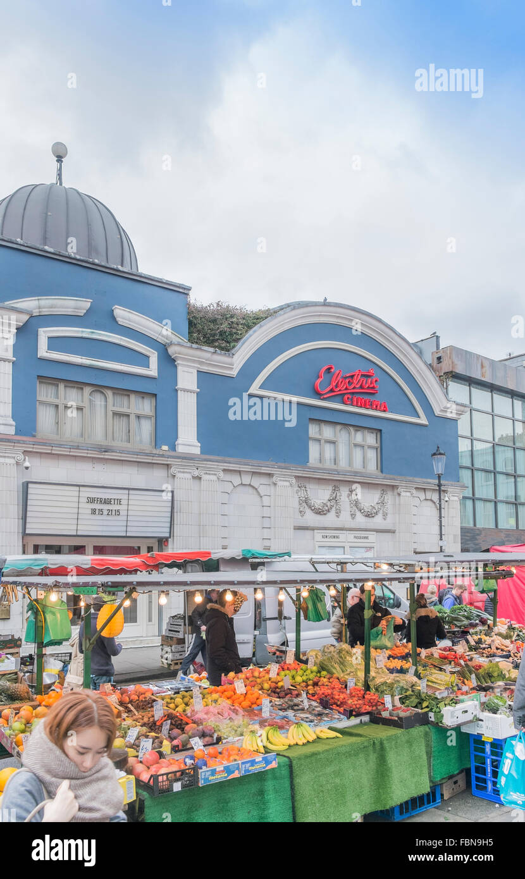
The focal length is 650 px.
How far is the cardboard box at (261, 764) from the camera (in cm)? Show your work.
Edges: (239, 768), (277, 759)
Real span ≈ 32.4 cm
Span in the image = sqrt((277 - 239)^2 + (768 - 759)^2) = 39 px
Depth = focal length * real span / span in the image = 650 * 32.4 / 39 = 540.0 cm
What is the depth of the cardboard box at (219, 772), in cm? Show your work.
Edges: (198, 778), (239, 768)
Real span ≈ 34.3 cm
Span in the image = sqrt((239 - 198)^2 + (778 - 768)^2) = 42 px
Depth = focal length * real span / span in the image = 650 * 34.3 / 42 = 530.8 cm
